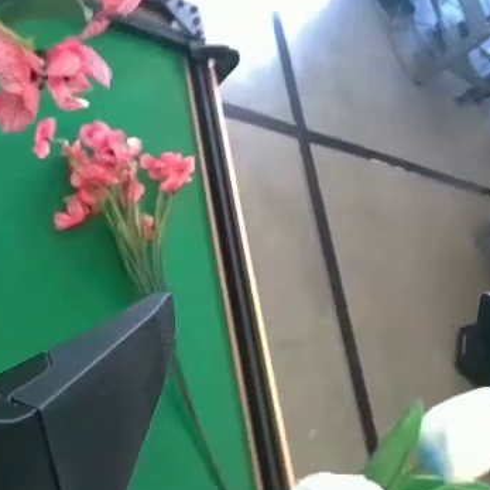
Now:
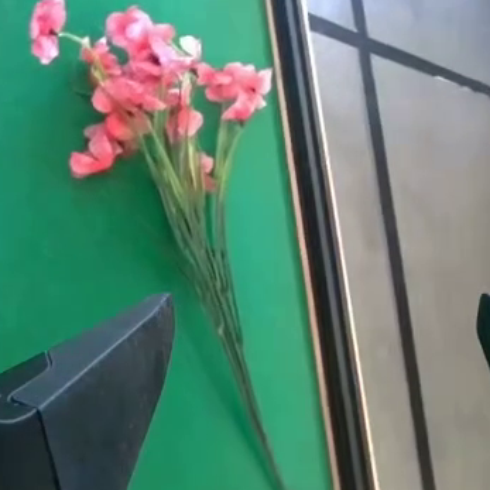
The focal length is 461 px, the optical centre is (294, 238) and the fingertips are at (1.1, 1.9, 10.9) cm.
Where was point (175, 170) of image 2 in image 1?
[126, 223]
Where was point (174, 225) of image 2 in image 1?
[125, 260]
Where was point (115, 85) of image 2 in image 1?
[85, 169]
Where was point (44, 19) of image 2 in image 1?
[43, 131]
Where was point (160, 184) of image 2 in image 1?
[115, 232]
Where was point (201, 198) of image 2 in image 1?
[144, 243]
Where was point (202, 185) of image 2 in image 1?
[145, 235]
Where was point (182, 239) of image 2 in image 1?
[131, 269]
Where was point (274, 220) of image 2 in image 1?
[200, 261]
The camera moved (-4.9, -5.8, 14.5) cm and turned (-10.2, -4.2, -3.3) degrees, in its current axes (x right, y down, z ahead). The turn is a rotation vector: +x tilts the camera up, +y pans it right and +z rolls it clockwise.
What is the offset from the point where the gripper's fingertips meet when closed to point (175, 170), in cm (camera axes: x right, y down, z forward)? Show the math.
In image 1: (126, 223)
Lens distortion: small
With the camera's turn undone = (126, 223) rotated by (10.2, 4.2, 3.3) degrees = (163, 132)
Shift in y = 132 − 170 = -38 px
Pixels from centre = 132 − 238 = -106 px
Depth = (focal length × move down − pixels from centre × move ahead) ÷ shift = (461 × (-5.8) − (-106) × 14.5) ÷ (-38) = (-2673.8 − (-1537)) ÷ (-38) = -1136.8 ÷ (-38) = 29.9 cm
Right of the camera = (x − centre x) × depth ÷ focal length = (175 − 294) × 29.9 ÷ 461 = -7.7 cm
Down from the camera = (y − centre y) × depth ÷ focal length = (170 − 238) × 29.9 ÷ 461 = -4.4 cm
From the fingertips = (right, down, depth) − fingertips = (-7.7, -4.4, 29.9) − (1.1, 1.9, 10.9) = (-8.8, -6.3, 19.0) cm
If I closed now, would that point be between the fingertips? no
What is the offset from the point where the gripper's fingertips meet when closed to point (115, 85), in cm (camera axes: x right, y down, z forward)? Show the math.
In image 1: (85, 169)
Lens distortion: small
With the camera's turn undone = (85, 169) rotated by (10.2, 4.2, 3.3) degrees = (123, 74)
Shift in y = 74 − 85 = -11 px
Pixels from centre = 74 − 238 = -164 px
Depth = (focal length × move down − pixels from centre × move ahead) ÷ shift = (461 × (-5.8) − (-164) × 14.5) ÷ (-11) = (-2673.8 − (-2378)) ÷ (-11) = -295.8 ÷ (-11) = 26.9 cm
Right of the camera ≈ -10.6 cm
Down from the camera ≈ -9.1 cm
From the fingertips = (right, down, depth) − fingertips = (-10.6, -9.1, 26.9) − (1.1, 1.9, 10.9) = (-11.7, -11.0, 16.0) cm
If I closed now, would that point be between the fingertips? no
